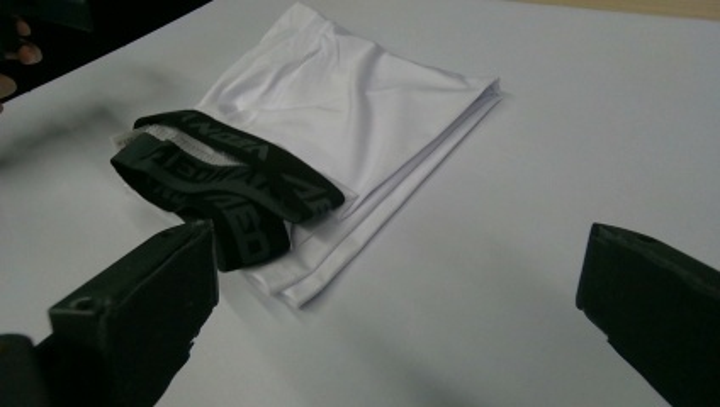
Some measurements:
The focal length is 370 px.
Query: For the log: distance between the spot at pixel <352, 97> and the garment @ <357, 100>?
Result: 0.3 inches
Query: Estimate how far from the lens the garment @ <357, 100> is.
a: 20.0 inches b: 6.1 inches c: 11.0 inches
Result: c
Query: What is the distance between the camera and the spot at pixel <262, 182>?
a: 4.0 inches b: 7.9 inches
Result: b
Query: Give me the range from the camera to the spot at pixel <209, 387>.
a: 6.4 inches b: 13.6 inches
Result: a
